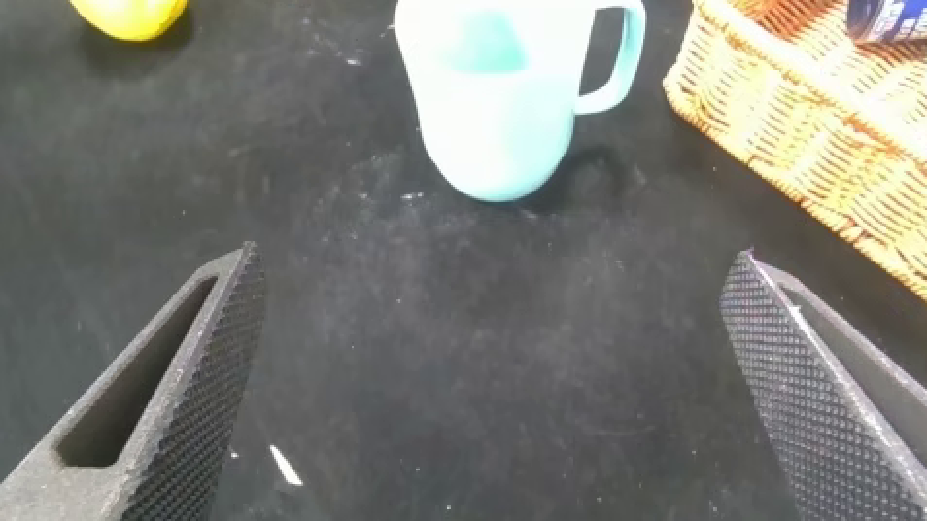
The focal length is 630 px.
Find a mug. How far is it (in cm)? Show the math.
Pixel: (500, 4)
Opposite edges: (415, 93), (643, 35)
Size in the image = sqrt((643 - 415)**2 + (93 - 35)**2) = 235 px
Actual size ~ 10.6 cm
Depth = focal length * actual size / size in the image = 630 * 10.6 / 235 = 28.4 cm
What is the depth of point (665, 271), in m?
0.303
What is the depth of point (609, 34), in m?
0.371
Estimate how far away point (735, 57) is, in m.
0.288
